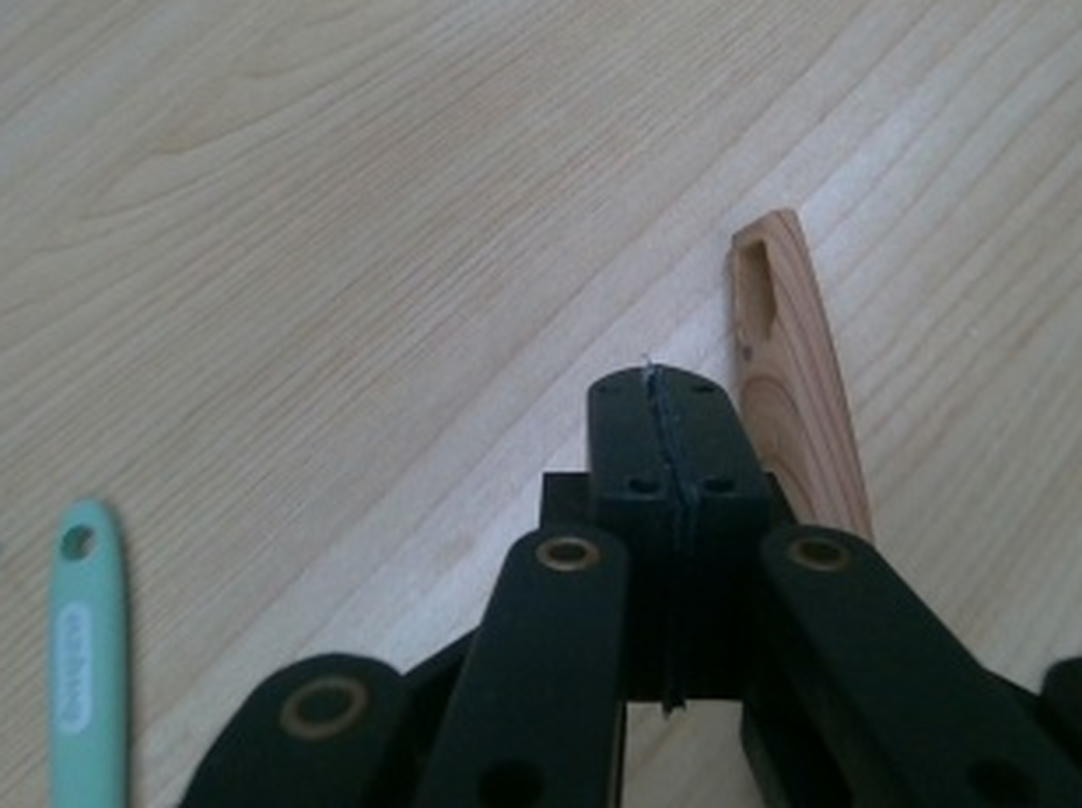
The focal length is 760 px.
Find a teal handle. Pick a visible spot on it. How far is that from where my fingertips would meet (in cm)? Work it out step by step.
Where the fingertips would meet: at (636, 438), depth ≈ 11.4 cm
Teal handle: at (92, 652), depth ≈ 14.9 cm
Ahead = object depth - fingertip depth = 14.9 - 11.4 = 3.5 cm
Right of the fingertips ≈ -10.4 cm
Down from the fingertips ≈ 4.5 cm
Total distance = √(ahead² + right² + down²) = √(3.5² + (-10.4)² + 4.5²) = 11.9 cm
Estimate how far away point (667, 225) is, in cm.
17.0
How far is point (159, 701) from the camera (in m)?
0.152
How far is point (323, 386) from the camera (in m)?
0.167
